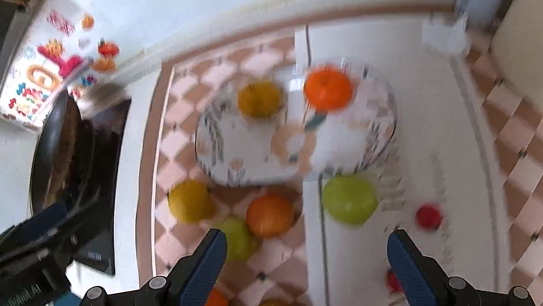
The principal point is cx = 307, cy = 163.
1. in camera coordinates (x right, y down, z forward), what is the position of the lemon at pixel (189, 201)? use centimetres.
(-14.6, 4.3, 28.0)
